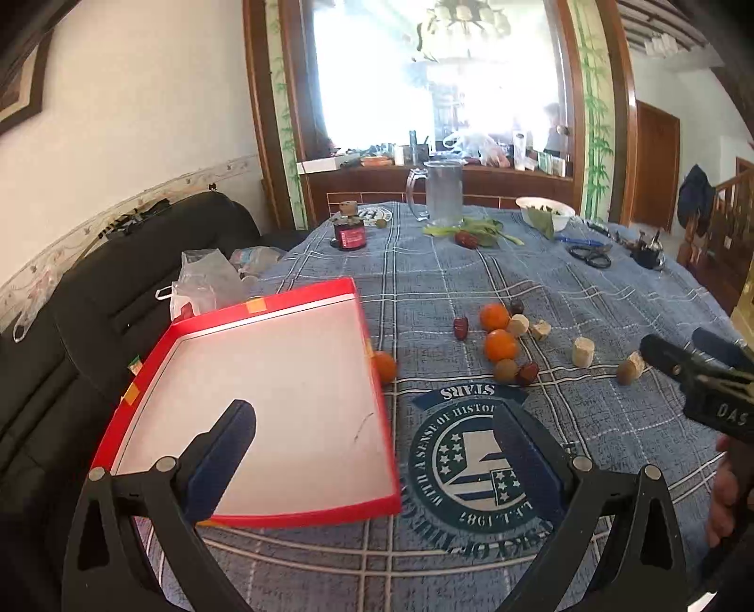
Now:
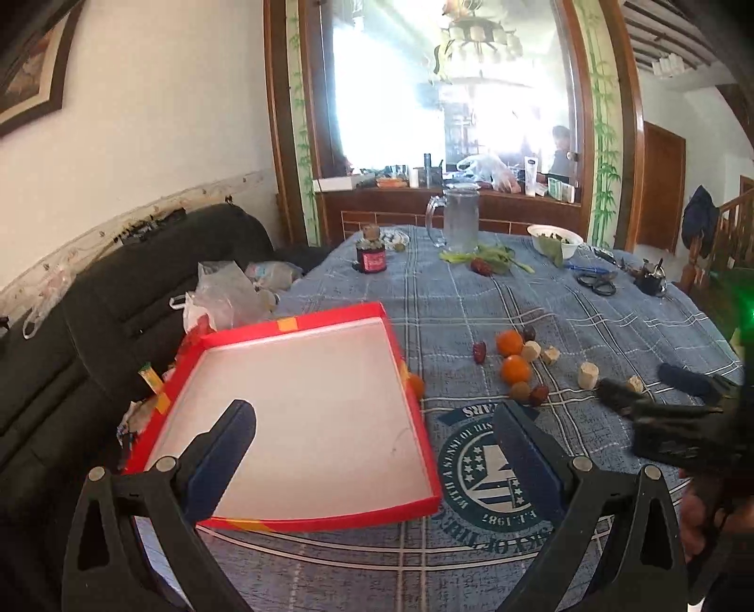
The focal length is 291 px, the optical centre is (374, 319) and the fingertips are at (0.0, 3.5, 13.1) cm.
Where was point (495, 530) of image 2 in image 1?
[475, 531]
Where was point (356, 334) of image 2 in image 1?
[325, 312]
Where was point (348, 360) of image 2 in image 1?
[315, 340]
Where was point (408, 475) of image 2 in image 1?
[369, 467]
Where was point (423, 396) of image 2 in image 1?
[396, 377]
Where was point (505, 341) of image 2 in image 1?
[489, 315]
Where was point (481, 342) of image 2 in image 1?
[463, 317]
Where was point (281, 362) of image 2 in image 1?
[250, 346]
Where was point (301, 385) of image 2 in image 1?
[267, 370]
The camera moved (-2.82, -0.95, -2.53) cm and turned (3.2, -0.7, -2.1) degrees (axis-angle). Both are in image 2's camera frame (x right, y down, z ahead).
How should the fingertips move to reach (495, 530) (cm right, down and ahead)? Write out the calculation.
Same point in image 1: (475, 531)
Lens distortion: too large to triangulate
Depth by eye ≈ 15.5 cm
Right of the camera ≈ 8.8 cm
Down from the camera ≈ 15.2 cm
Offset = (right, down, depth) − fingertips = (8.8, 15.2, 15.5) − (0.0, 3.5, 13.1) = (8.8, 11.7, 2.4) cm
Between the fingers? no
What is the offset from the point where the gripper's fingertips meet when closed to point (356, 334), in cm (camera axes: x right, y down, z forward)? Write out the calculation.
Same point in image 1: (325, 312)
Lens distortion: small
With the camera's turn undone = (325, 312) rotated by (-3.2, 0.7, 2.1) degrees = (329, 327)
Parallax in x = 329 − 356 = -27 px
Pixels from centre = 329 − 374 = -45 px
Depth = (focal length × move right − pixels from centre × move ahead) / parallax = (291 × (-2.82) − (-45) × (-2.53)) / (-27) = (-820.62 − 113.85) / (-27) = -934.47 / (-27) = 34.6 cm
Right of the camera = (x − centre x) × depth / focal length = (356 − 374) × 34.6 / 291 = -2.1 cm
Down from the camera = (y − centre y) × depth / focal length = (334 − 319) × 34.6 / 291 = 1.8 cm
Offset = (right, down, depth) − fingertips = (-2.1, 1.8, 34.6) − (0.0, 3.5, 13.1) = (-2.1, -1.7, 21.5) cm
Between the fingers? no
